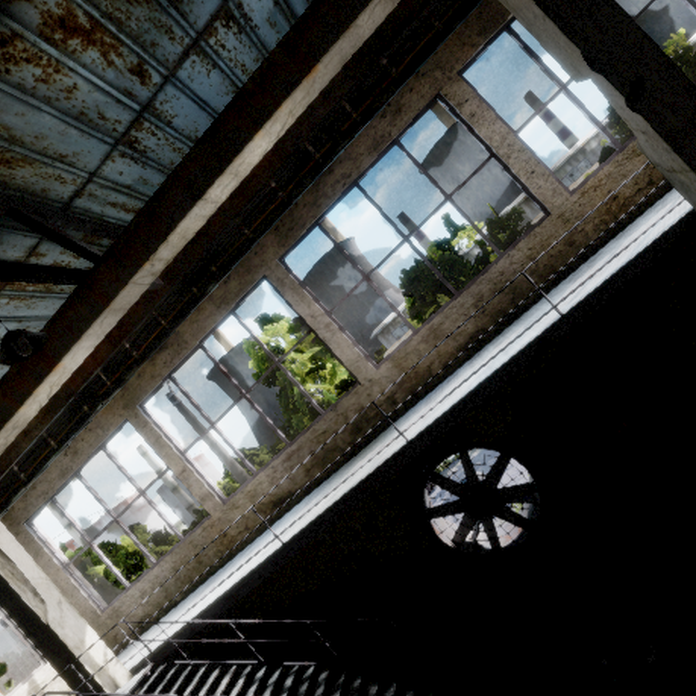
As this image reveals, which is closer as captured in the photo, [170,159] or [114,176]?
[114,176]

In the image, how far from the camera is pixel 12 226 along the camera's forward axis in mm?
6406

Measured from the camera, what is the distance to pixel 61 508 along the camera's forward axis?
10.2m

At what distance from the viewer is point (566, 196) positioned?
7.79 m

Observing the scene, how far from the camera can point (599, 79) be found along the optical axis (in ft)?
16.1

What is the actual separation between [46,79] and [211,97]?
2500 millimetres

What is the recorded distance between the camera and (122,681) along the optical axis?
6805 millimetres

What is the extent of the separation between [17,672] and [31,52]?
40.0 metres

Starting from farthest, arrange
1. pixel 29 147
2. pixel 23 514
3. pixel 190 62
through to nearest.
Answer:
pixel 23 514
pixel 190 62
pixel 29 147

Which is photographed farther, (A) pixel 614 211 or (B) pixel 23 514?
(B) pixel 23 514

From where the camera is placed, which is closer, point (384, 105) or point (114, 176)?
point (114, 176)

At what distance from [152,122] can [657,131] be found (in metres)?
6.02

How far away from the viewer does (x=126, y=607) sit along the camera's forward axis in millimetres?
9977

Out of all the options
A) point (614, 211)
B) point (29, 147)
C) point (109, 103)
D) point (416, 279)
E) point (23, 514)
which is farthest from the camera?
point (416, 279)

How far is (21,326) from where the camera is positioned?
817 cm

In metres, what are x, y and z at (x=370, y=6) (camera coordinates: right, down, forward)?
(0.23, -3.45, 5.23)

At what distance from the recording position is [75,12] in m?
4.97

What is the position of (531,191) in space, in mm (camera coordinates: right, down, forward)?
(2890, -2426, 7933)

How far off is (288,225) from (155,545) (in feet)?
146

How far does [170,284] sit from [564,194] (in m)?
6.93

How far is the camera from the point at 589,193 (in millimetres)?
7726

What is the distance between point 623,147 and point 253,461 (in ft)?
223

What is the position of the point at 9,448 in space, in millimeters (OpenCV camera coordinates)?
(-7312, 2194, 10187)
